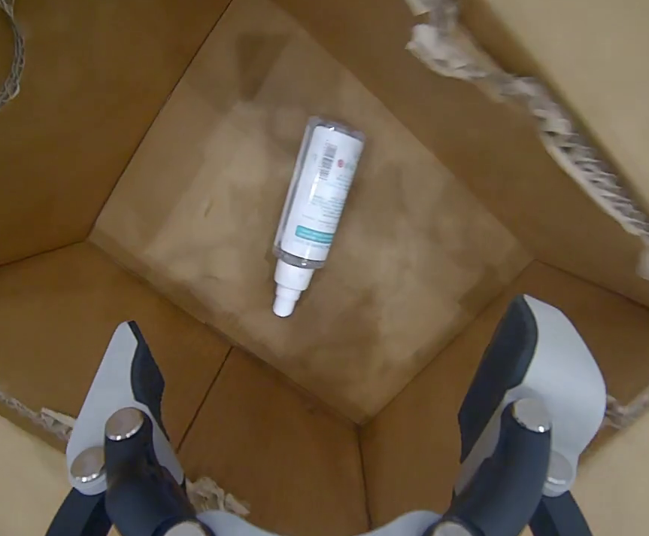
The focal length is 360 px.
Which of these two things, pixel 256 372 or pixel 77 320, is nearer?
pixel 77 320

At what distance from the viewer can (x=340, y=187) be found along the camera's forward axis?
245 millimetres

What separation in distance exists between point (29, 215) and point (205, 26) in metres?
0.158

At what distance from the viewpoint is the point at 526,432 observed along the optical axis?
6.8 centimetres

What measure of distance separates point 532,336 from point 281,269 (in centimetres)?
19.7

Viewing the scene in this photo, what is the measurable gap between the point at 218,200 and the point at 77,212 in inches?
3.71

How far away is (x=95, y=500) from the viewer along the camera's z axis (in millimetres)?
77

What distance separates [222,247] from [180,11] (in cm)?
15.4

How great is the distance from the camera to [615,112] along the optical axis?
11.4cm

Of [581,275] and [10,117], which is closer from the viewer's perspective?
[10,117]

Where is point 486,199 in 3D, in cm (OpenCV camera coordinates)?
(11.9, -4.8, 25.8)

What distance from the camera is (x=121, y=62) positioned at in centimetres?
19.2

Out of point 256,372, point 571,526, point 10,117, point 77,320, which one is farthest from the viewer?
point 256,372

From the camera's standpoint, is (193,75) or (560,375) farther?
(193,75)

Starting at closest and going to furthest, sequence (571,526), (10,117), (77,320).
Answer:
(571,526) → (10,117) → (77,320)

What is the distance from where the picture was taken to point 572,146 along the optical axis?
0.123m

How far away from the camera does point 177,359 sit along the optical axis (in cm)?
25.6

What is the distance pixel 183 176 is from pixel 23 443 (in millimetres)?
187

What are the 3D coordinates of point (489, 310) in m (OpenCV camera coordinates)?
(0.139, 0.038, 0.293)

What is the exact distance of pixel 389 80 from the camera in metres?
0.212

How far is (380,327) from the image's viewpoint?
0.306 meters

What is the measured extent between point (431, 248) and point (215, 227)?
0.170 meters

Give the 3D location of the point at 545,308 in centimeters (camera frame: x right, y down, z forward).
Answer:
(5.8, 1.1, 9.0)
